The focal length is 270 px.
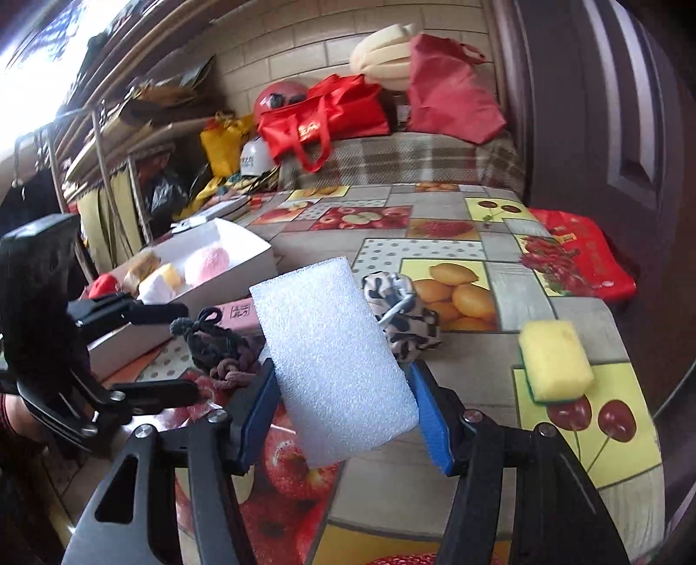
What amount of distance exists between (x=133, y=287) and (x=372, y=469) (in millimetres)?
401

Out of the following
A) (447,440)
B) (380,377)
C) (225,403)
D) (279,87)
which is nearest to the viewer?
(447,440)

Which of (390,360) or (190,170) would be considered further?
(190,170)

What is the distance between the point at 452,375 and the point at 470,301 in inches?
3.48

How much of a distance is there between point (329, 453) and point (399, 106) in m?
0.948

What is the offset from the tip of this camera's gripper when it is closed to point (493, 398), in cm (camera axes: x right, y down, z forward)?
(9.7, 3.2, 2.0)

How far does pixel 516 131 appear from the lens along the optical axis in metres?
0.549

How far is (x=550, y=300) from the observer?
0.206 meters

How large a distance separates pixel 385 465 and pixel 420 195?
50.6 centimetres

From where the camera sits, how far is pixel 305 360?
4.26 inches

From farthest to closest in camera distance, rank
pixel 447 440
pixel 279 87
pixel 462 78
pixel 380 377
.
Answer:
pixel 279 87
pixel 462 78
pixel 380 377
pixel 447 440

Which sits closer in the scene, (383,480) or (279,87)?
(383,480)

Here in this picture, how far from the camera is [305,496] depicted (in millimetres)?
116

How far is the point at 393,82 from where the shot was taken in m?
0.631

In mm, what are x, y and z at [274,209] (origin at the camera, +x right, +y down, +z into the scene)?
(-160, -196, 580)

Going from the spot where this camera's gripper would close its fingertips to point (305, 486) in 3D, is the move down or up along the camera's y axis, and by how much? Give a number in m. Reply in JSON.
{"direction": "down", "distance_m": 0.070}

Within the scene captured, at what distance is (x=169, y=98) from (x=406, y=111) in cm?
96.4

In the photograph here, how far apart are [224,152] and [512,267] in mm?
1064

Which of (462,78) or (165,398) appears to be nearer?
(165,398)

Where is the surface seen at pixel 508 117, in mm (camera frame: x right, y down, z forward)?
(500, -541, 571)

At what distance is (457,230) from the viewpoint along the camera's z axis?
14.09 inches

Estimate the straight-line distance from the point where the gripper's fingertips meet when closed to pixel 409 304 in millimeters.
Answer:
64

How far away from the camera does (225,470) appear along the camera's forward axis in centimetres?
5.5

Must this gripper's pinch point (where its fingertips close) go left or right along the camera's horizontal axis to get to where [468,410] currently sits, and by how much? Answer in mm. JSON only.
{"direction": "right", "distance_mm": 39}

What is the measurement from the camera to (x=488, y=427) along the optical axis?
0.216 ft

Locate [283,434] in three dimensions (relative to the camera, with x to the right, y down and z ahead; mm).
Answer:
(-39, 88, 151)

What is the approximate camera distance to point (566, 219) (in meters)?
0.500
